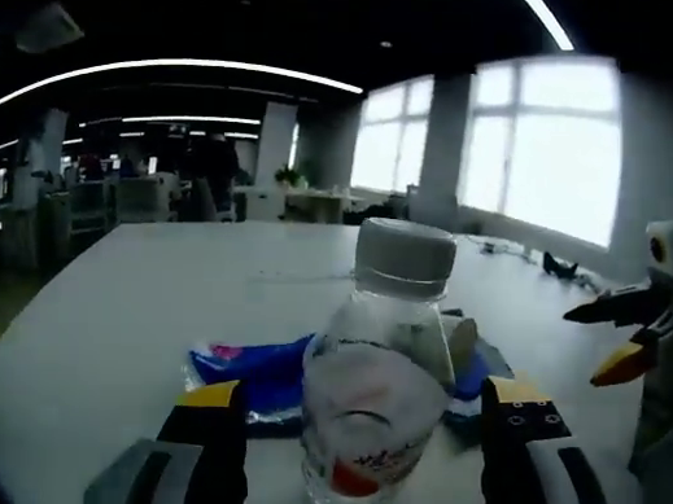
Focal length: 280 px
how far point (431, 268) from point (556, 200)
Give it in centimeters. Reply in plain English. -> I'd say 255.6 cm.
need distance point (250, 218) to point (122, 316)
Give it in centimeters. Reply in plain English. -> Best guess: 291.5 cm.
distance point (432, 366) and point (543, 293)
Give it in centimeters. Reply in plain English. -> Roughly 76.9 cm.
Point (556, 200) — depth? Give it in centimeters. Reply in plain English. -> About 177.9 cm from the camera.
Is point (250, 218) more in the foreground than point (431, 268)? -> no
